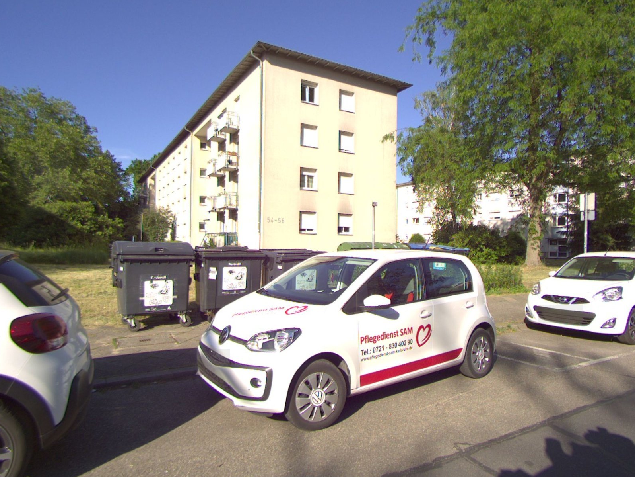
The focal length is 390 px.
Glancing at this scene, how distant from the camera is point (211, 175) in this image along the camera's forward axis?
110 ft

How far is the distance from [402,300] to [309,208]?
2237cm

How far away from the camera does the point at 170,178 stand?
49.4 m

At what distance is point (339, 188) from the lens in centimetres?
2744

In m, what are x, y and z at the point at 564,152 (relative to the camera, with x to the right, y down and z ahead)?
(13.17, -4.43, 21.28)

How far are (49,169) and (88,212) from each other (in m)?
27.8

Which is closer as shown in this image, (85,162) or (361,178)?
(361,178)

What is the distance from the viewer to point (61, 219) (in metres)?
30.3

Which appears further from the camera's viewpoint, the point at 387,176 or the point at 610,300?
the point at 387,176

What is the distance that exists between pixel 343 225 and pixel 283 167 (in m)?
6.11

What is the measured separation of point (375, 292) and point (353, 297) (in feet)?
0.68

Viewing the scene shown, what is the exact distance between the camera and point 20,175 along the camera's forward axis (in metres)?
58.7

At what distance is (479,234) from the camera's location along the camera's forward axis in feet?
89.3

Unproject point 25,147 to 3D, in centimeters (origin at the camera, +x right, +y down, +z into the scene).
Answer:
(-4084, -1213, 5382)

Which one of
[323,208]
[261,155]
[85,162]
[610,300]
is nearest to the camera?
[610,300]

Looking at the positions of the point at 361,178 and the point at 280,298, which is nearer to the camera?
the point at 280,298

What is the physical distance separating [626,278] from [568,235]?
44.9 meters

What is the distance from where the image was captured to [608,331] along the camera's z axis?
22.1ft

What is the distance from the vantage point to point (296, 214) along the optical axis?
25.4 metres

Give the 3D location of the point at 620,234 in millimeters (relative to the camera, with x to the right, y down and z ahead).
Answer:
(28943, -348, 38154)

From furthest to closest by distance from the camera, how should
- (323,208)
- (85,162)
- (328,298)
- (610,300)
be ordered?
(85,162)
(323,208)
(610,300)
(328,298)

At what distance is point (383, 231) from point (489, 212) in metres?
32.4

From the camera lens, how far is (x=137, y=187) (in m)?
71.4
